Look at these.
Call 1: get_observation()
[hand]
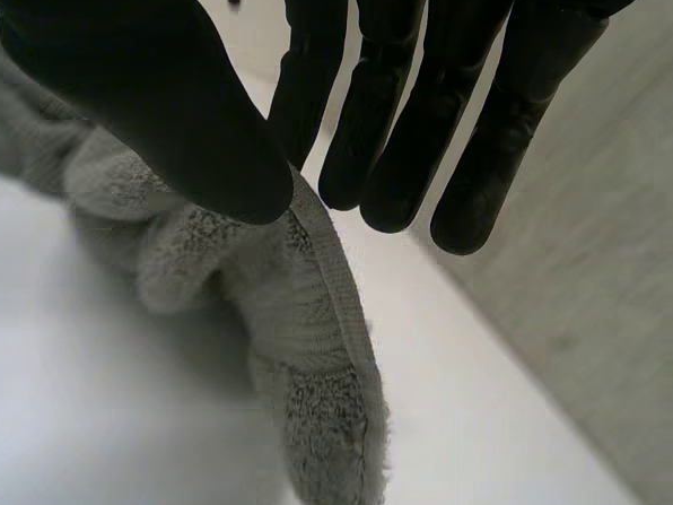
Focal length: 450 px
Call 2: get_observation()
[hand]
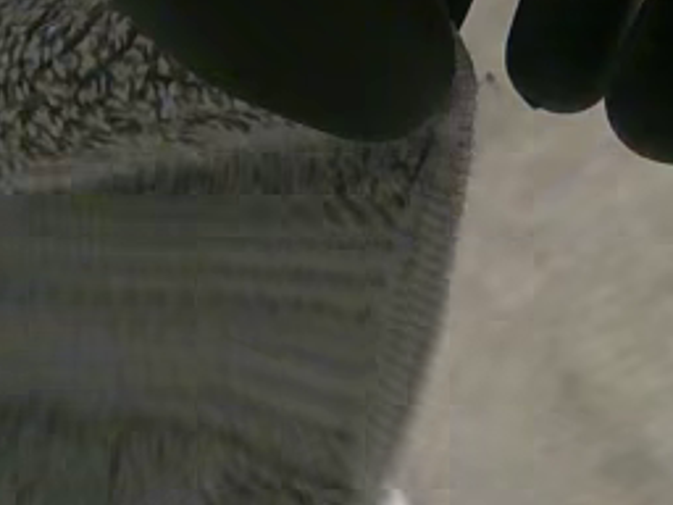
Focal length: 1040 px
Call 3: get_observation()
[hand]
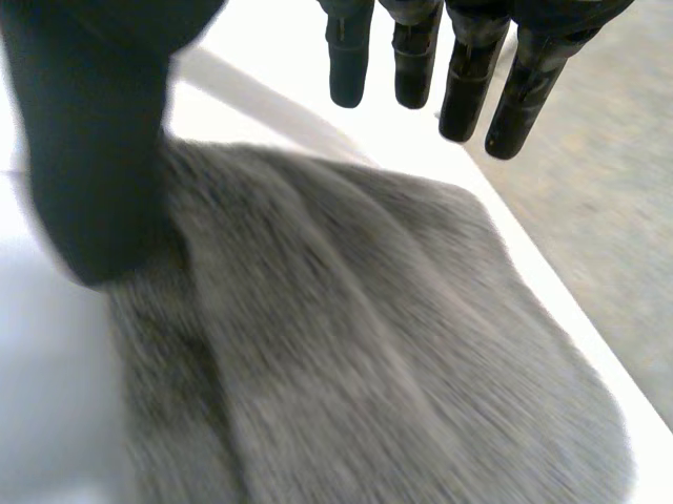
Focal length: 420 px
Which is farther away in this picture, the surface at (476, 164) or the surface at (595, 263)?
The surface at (476, 164)
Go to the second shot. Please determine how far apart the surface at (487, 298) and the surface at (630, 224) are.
~5 inches
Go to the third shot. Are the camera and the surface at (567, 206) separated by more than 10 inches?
Yes
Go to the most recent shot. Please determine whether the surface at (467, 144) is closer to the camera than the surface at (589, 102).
No
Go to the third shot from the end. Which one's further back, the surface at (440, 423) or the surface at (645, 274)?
The surface at (645, 274)
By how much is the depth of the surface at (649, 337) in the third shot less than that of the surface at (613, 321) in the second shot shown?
6 inches
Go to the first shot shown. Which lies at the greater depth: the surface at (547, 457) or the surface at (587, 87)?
The surface at (587, 87)
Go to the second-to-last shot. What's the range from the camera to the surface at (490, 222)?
~29 inches
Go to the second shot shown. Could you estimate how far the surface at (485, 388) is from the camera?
~30 inches
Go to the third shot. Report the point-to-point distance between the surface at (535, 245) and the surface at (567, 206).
~3 inches
